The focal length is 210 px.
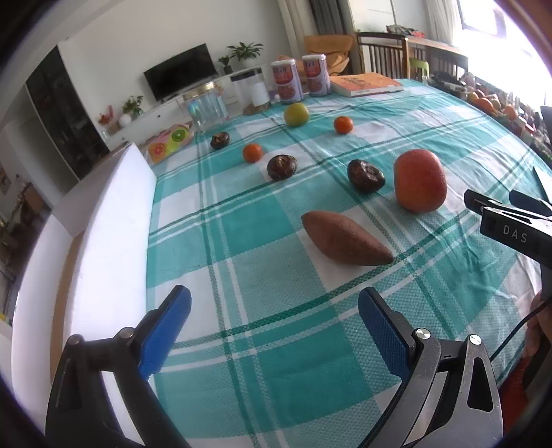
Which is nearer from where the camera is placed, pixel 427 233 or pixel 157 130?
pixel 427 233

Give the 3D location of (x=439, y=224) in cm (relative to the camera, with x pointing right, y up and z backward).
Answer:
(18.2, 0.4, -18.1)

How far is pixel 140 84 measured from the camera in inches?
74.21

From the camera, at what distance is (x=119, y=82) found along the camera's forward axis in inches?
67.69

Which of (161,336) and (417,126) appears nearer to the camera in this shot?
(161,336)

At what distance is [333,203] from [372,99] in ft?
1.29

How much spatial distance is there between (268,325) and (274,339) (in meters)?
0.01

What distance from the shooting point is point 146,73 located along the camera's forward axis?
5.863ft

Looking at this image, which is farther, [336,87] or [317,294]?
[336,87]

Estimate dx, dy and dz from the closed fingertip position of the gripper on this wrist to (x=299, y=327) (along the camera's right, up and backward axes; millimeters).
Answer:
(22, -48, -32)

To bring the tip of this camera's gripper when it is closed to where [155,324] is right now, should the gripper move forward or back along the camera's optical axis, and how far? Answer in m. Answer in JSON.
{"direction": "back", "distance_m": 0.058}

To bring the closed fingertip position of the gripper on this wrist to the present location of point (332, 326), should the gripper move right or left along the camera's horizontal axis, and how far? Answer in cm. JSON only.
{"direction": "right", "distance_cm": 4.8}

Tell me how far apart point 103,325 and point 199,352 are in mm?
94

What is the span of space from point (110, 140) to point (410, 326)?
10.853 feet

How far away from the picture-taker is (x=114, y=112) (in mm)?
1959

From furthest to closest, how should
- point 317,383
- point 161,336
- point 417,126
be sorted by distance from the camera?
1. point 417,126
2. point 317,383
3. point 161,336

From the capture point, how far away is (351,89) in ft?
1.45

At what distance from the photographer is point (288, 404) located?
0.400 ft

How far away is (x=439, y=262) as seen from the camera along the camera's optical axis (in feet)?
0.52

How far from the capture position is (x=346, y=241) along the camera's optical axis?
168 millimetres

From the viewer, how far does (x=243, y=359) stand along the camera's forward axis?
15.4cm

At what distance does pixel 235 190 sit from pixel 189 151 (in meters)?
0.24

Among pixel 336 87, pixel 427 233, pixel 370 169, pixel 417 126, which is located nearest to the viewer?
pixel 427 233

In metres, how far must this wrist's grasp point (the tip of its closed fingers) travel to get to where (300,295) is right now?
0.06

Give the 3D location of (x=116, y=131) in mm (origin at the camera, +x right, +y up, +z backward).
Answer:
(-2173, 1348, -2132)

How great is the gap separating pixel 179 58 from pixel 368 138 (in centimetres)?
281.4

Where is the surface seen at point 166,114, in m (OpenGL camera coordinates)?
(-1.365, 1.457, -2.200)
